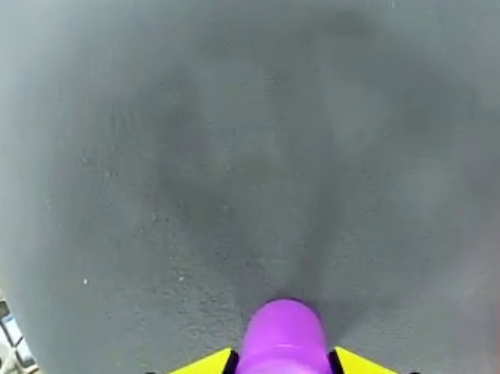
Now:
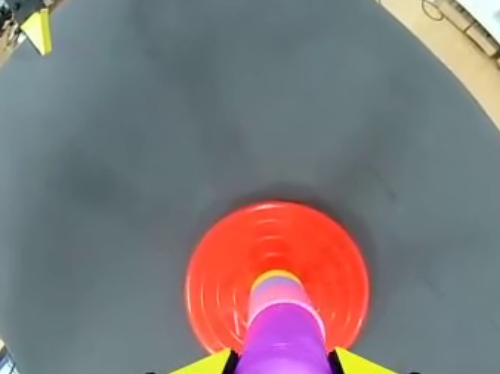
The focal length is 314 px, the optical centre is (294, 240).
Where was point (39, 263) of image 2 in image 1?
[121, 163]
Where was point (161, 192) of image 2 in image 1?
[489, 79]
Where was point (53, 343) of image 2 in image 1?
[125, 353]
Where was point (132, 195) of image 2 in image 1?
[427, 60]
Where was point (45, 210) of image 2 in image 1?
[168, 48]
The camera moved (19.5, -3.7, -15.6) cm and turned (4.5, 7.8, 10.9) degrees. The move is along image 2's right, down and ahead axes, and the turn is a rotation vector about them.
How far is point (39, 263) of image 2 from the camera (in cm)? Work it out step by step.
Match in image 1: (121, 163)
Lens distortion: too large to triangulate
Depth ~ 27.8 cm
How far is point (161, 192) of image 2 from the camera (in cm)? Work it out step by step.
Match in image 1: (489, 79)
Lens distortion: too large to triangulate
Depth ~ 29.1 cm
